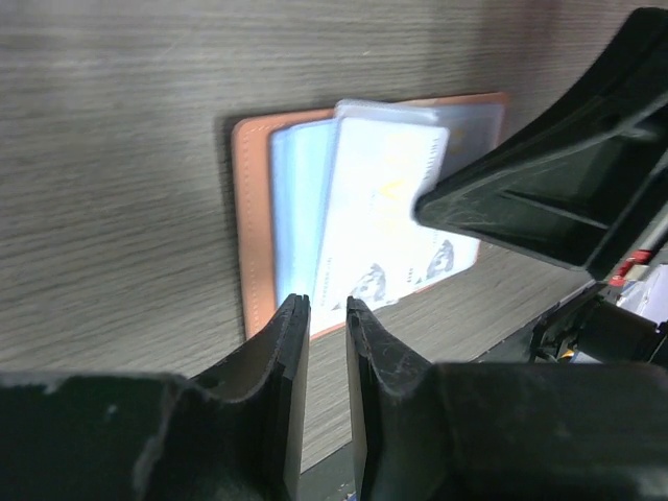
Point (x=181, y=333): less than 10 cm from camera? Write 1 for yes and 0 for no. 0
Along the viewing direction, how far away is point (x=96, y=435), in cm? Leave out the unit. 3
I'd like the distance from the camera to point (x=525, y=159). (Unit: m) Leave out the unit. 0.17
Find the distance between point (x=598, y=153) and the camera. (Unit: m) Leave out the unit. 0.17
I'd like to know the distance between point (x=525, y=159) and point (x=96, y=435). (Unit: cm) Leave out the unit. 17
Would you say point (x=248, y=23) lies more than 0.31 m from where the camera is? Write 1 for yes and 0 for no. 0
